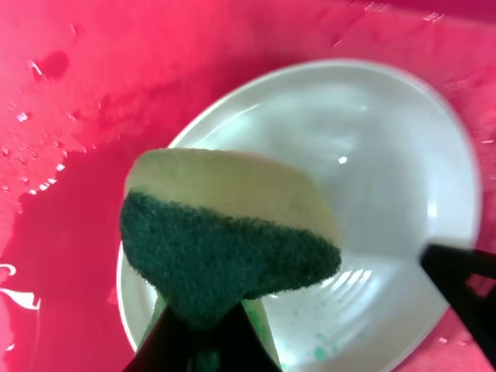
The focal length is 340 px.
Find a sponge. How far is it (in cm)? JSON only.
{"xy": [229, 233], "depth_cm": 6.9}
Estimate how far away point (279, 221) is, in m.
0.072
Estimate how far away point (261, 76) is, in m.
0.147
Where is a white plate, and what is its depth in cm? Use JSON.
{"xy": [344, 118], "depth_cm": 15.9}
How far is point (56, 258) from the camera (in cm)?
15.1
